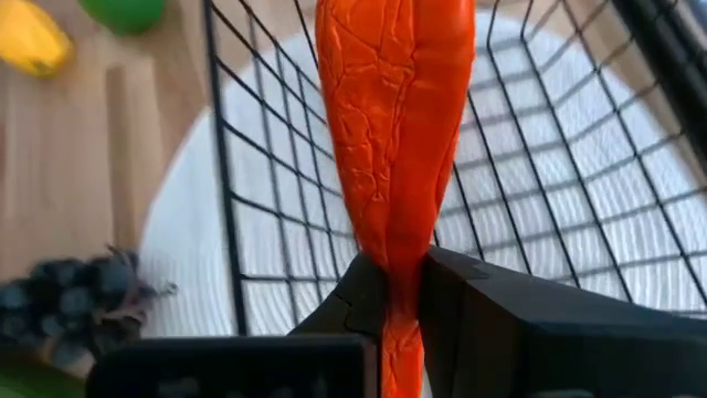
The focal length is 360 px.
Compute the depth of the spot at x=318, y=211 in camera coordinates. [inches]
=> Roughly 9.9 in
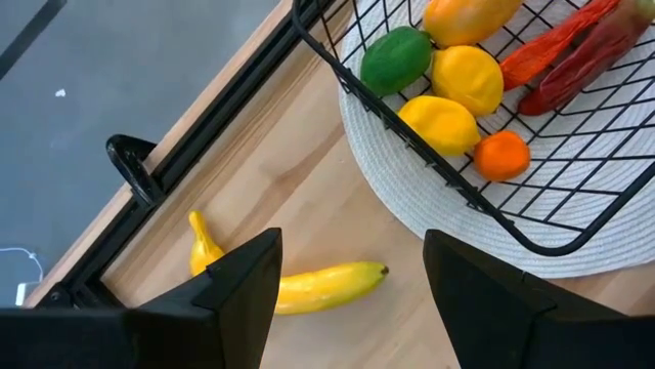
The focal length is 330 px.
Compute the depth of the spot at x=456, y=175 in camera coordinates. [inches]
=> Roughly 7.7 in
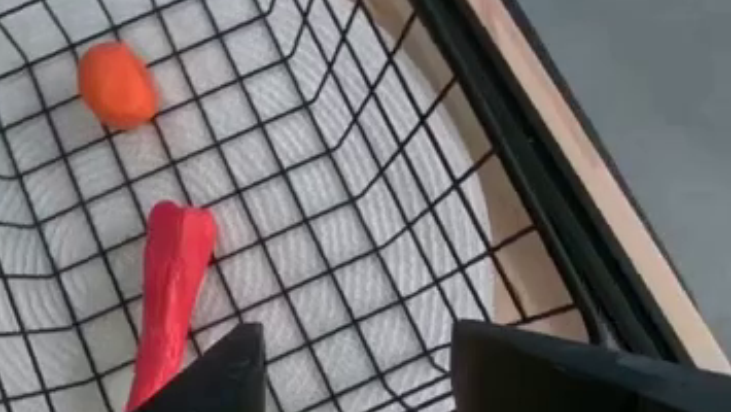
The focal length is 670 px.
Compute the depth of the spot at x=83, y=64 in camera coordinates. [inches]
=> Roughly 12.8 in
